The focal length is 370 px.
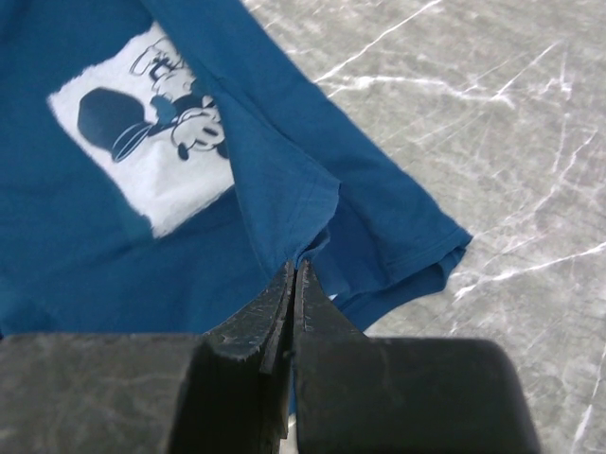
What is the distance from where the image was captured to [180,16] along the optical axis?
0.346 meters

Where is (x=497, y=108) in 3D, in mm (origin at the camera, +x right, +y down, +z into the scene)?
(184, -115, 364)

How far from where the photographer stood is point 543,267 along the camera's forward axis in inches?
13.11

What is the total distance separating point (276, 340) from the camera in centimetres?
7.8

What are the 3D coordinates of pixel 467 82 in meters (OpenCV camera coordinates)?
(0.156, -0.141, 0.367)

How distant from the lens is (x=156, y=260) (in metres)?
0.303

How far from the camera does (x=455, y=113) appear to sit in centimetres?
35.9

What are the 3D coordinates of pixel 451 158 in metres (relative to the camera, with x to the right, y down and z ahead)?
(0.132, -0.063, 0.349)

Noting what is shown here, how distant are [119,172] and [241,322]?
288 mm

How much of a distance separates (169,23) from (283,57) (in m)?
0.111

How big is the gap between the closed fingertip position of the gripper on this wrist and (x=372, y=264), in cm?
17.5

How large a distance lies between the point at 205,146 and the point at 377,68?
182mm

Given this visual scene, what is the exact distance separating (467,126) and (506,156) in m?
0.047

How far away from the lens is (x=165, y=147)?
328 millimetres

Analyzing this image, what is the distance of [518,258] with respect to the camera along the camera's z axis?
0.333 metres

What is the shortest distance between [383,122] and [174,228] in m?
0.212

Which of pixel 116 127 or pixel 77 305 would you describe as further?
pixel 116 127

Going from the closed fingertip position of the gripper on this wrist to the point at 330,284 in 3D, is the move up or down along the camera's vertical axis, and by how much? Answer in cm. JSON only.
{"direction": "down", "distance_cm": 3.0}

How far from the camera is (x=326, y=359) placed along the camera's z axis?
1.28 inches

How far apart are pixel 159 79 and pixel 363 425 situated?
0.375 meters

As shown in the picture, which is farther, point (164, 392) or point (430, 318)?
point (430, 318)

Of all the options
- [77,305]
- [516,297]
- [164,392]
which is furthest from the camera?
[516,297]

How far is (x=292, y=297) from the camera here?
4.26 inches

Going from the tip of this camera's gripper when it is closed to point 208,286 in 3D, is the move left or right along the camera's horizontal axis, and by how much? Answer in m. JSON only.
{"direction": "left", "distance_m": 0.077}

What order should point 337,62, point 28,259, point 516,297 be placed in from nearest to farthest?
1. point 28,259
2. point 516,297
3. point 337,62

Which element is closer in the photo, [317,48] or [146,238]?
[146,238]

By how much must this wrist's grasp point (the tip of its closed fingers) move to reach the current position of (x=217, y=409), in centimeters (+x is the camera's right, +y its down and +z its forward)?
(-0.5, 0.3, -10.6)
